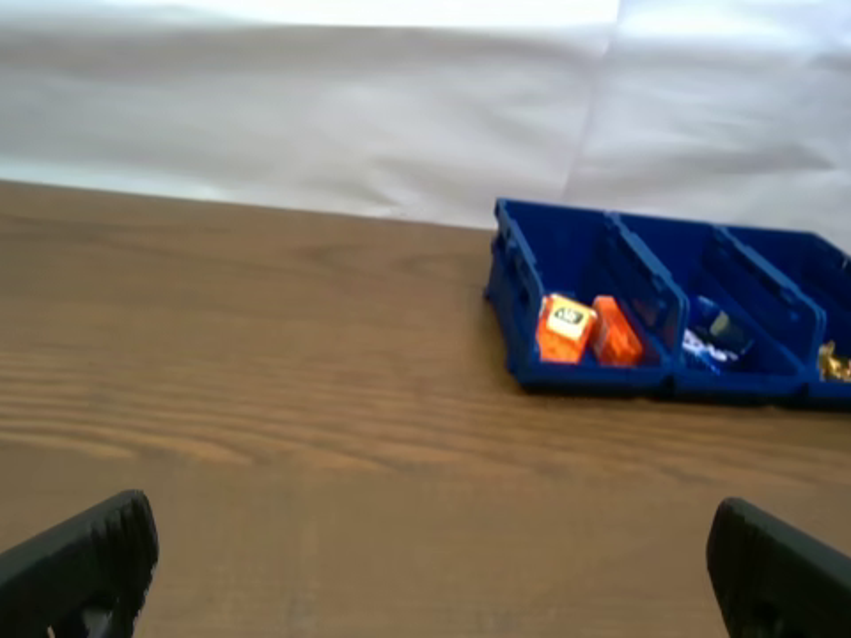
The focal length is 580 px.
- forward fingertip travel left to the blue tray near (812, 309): 29.0 cm
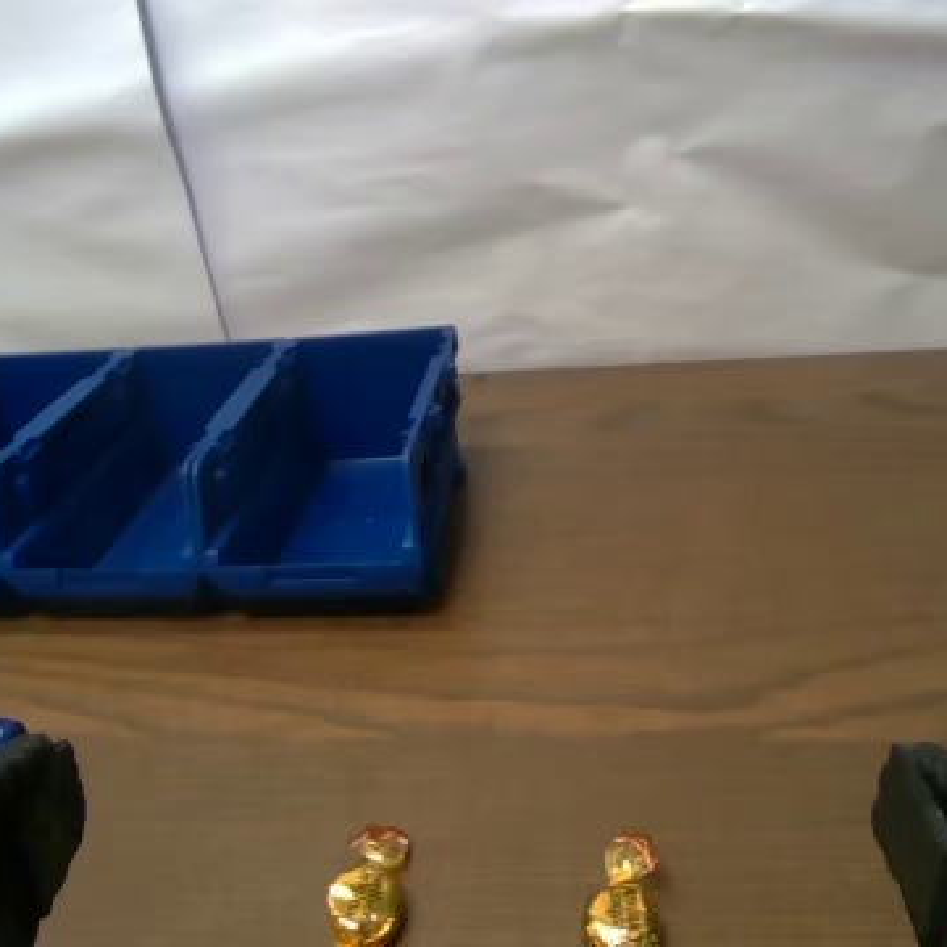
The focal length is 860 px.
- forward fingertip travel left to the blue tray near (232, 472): 27.8 cm
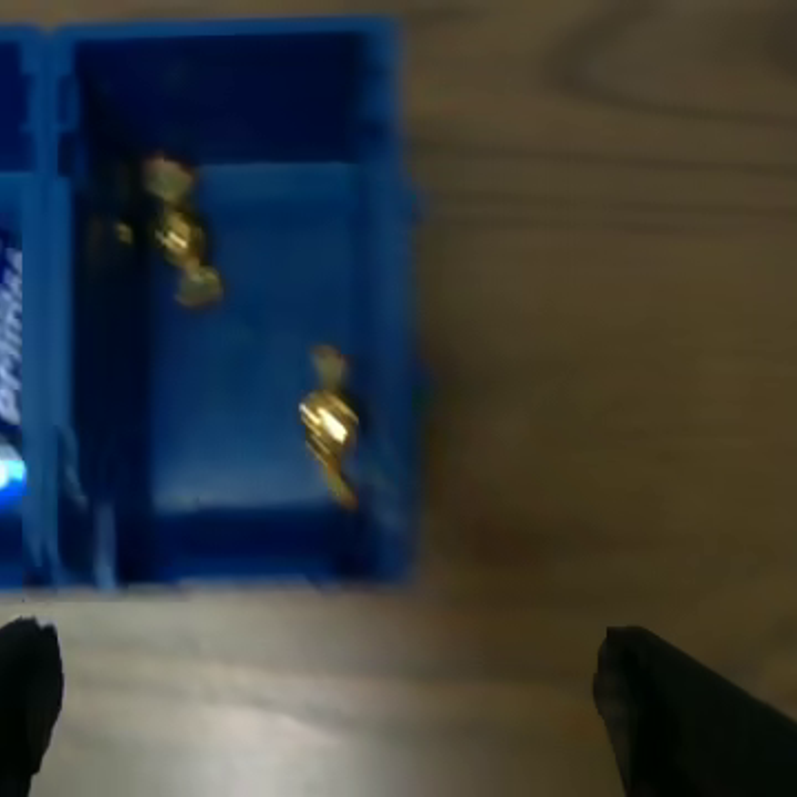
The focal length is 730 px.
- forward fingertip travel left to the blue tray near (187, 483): 15.0 cm
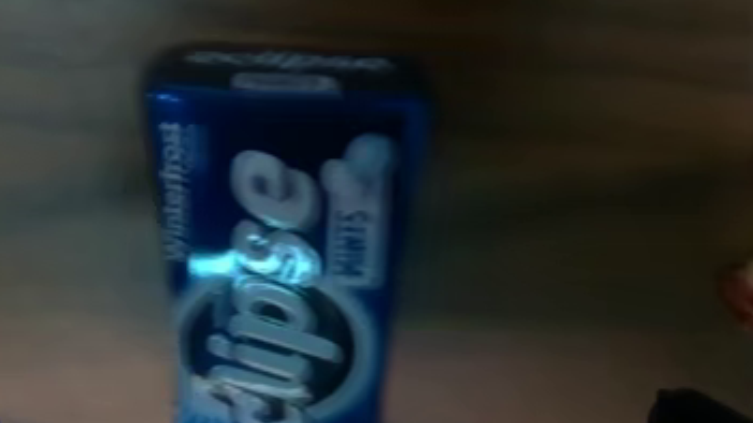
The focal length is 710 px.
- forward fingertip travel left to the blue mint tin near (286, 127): 1.0 cm
